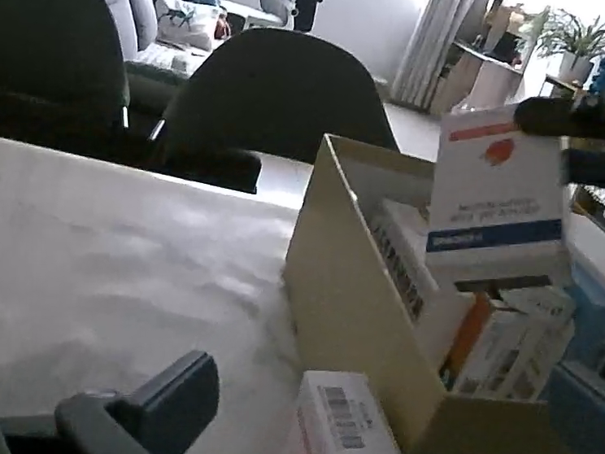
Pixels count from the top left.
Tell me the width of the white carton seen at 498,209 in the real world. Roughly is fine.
6 cm.
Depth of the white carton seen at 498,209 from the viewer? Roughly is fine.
26 cm.
